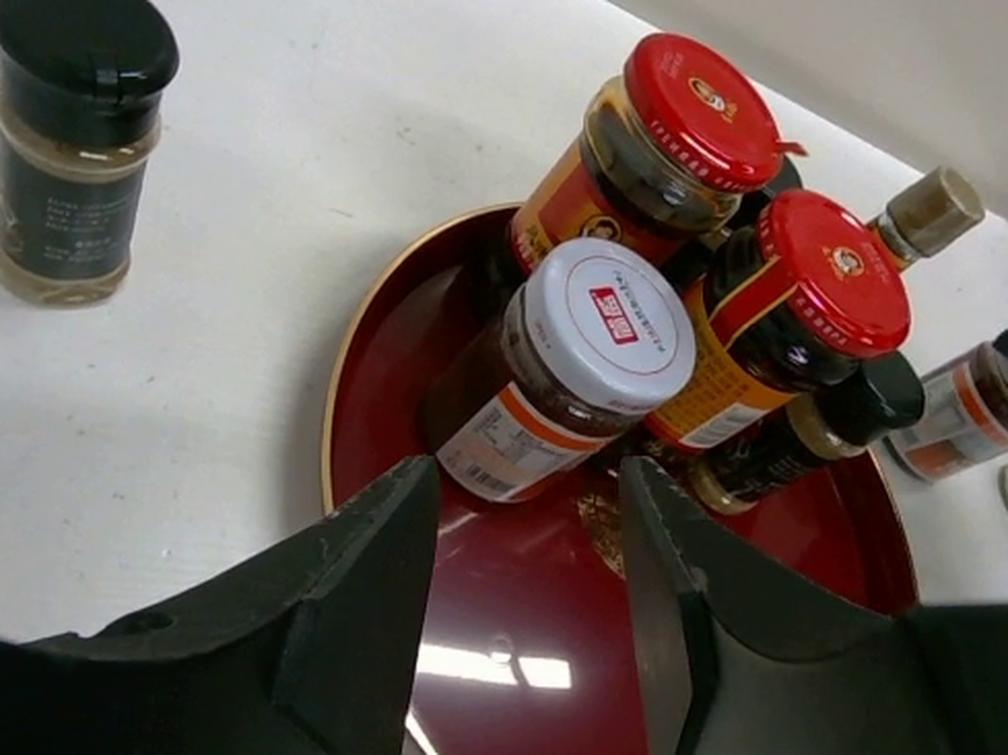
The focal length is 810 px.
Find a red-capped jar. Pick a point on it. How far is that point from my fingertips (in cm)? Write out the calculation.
Where the fingertips would meet: pixel (526, 474), depth ~ 14.9 cm
Red-capped jar: pixel (798, 300), depth ~ 25.4 cm
Ahead = object depth - fingertip depth = 25.4 - 14.9 = 10.5 cm
Right of the fingertips ~ 8.3 cm
Down from the fingertips ~ -4.3 cm
Total distance = sqrt(ahead**2 + right**2 + down**2) = sqrt(10.5**2 + 8.3**2 + (-4.3)**2) = 14.1 cm
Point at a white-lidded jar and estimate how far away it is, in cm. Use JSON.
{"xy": [592, 343], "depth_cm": 24.6}
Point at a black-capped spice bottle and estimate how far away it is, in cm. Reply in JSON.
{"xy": [87, 52], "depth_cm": 19.2}
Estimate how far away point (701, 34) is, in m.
0.62
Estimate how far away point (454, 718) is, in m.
0.27
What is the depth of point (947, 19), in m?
0.63
